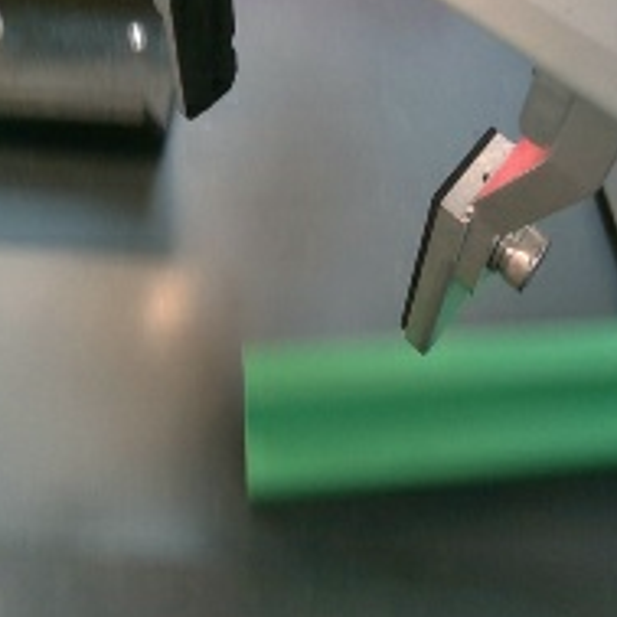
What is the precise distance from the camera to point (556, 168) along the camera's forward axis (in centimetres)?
9.3

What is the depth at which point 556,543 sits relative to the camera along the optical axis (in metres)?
0.171

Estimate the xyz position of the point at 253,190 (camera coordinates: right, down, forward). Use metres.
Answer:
(-0.025, -0.040, 0.230)

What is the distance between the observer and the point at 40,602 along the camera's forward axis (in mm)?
127

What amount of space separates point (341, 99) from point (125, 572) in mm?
197

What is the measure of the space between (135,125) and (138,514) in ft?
0.382

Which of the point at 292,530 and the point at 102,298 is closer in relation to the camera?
the point at 292,530

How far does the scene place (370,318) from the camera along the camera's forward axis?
0.670 feet

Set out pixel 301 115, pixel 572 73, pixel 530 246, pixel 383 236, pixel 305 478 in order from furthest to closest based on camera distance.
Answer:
pixel 301 115
pixel 383 236
pixel 305 478
pixel 530 246
pixel 572 73

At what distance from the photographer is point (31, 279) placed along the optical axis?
7.83 inches

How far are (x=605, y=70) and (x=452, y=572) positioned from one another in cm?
13.0

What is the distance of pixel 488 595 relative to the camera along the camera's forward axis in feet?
0.478

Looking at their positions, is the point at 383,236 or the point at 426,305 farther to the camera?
the point at 383,236

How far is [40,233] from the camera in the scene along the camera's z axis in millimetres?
209

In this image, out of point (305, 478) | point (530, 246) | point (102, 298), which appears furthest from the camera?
point (102, 298)

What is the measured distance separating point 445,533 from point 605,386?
0.205 feet

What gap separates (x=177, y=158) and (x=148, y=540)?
0.436 ft

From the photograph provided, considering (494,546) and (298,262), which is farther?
(298,262)

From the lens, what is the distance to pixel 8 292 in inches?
7.68

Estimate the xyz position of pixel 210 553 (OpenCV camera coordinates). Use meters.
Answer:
(-0.031, 0.058, 0.160)

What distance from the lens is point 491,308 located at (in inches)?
8.31

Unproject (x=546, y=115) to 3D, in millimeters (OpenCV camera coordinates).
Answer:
(43, -26, 94)
